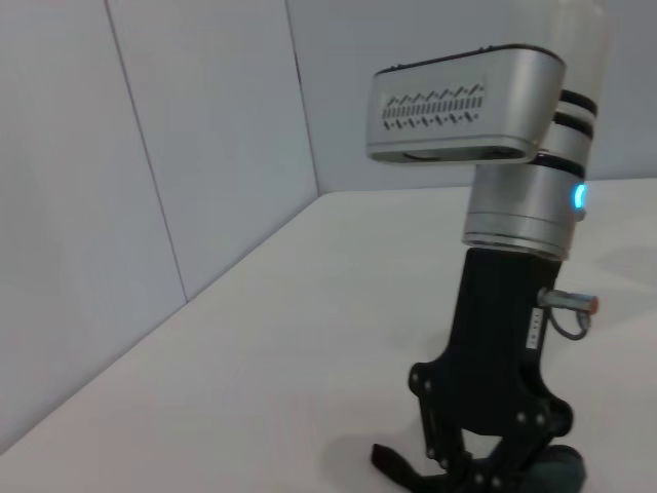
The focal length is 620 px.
estimated depth of point <114, 108>: 60.0 centimetres
point <393, 434> camera depth: 44.5 centimetres
the rag at <559, 476> distance to camera: 32.9 centimetres
camera-to-point <589, 110> distance: 31.9 centimetres
range the rag at <559, 476> to point <312, 127>: 72.9 centimetres
camera proximity point <563, 355> vs point <625, 129>: Point <563, 355>
spatial distance point <185, 112> to point <563, 355>: 46.1 centimetres
spatial distance point <114, 108> to point <393, 434>: 39.6 centimetres
